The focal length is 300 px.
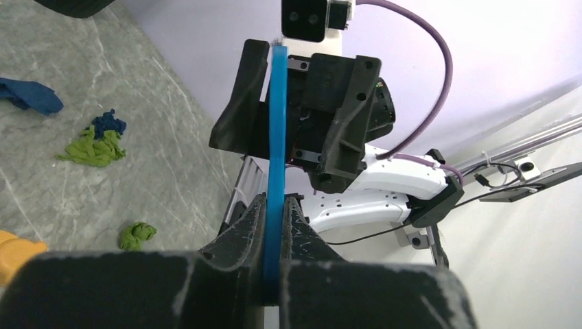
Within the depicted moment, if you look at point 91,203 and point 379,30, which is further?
point 379,30

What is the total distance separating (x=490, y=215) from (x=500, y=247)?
0.130m

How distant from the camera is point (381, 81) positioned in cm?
32.4

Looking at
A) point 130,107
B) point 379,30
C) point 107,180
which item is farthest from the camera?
point 379,30

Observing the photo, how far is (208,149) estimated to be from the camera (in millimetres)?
642

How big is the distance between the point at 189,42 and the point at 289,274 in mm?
720

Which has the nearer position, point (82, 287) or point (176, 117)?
point (82, 287)

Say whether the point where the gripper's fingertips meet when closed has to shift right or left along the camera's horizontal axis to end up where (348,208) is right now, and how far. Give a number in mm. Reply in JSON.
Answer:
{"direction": "right", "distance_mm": 107}

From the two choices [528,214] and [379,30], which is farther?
[528,214]

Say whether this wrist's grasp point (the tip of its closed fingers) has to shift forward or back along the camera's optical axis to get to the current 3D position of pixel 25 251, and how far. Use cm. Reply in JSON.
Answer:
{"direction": "forward", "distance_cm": 10.6}

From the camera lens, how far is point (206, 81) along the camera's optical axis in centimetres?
69.8

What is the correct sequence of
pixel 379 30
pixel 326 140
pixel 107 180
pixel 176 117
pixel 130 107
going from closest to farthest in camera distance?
pixel 326 140, pixel 107 180, pixel 130 107, pixel 176 117, pixel 379 30

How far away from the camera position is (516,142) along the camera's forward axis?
73.2cm

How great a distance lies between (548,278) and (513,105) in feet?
1.986

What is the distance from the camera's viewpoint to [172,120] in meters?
0.568

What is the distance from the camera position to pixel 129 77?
51.0 cm

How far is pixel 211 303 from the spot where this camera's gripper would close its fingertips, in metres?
0.106

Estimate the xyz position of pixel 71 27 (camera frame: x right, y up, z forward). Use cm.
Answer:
(-33.1, 21.0, 44.2)

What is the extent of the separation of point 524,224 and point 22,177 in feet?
3.587

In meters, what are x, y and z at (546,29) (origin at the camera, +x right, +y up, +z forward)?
(0.539, 0.288, 0.617)

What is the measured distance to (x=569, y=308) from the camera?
3.203 feet

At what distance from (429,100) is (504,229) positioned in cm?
47.2

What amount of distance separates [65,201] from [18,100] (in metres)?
0.117

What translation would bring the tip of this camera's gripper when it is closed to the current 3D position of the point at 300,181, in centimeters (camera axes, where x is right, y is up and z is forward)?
(3.4, -2.6, 68.5)

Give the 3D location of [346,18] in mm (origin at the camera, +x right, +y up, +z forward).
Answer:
(49, 130, 258)

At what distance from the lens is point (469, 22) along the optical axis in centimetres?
61.8

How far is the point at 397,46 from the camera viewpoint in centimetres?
64.0
